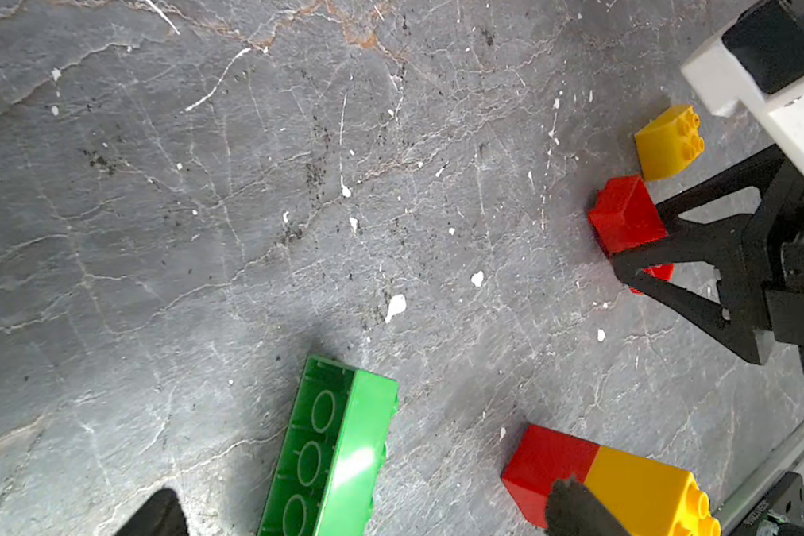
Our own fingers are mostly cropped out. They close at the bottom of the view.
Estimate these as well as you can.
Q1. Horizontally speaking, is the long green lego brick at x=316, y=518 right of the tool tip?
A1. no

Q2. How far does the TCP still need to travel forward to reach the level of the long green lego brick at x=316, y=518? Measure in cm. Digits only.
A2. 4.4

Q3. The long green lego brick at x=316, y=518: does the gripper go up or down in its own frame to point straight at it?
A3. down

